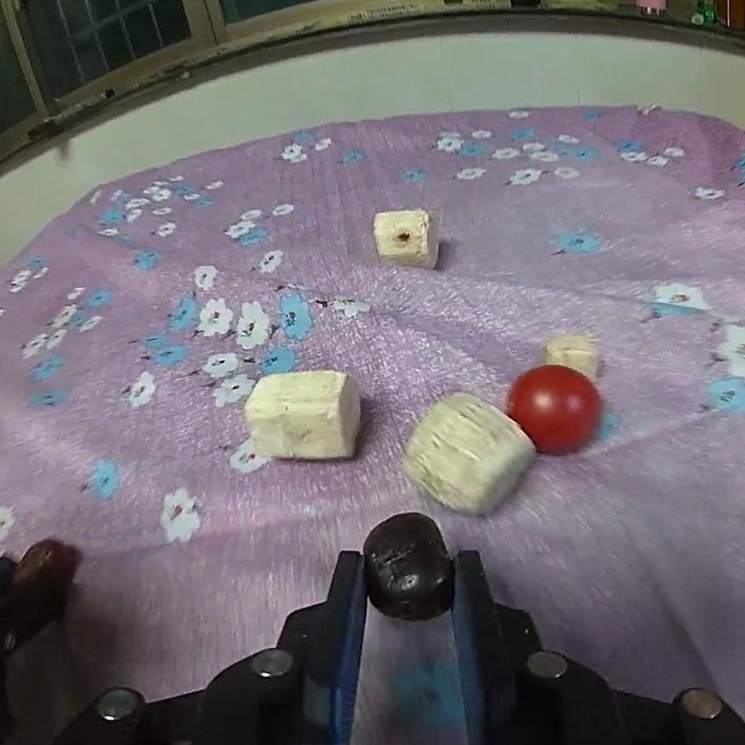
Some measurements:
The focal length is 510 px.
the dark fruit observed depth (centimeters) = 11
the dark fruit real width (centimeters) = 2
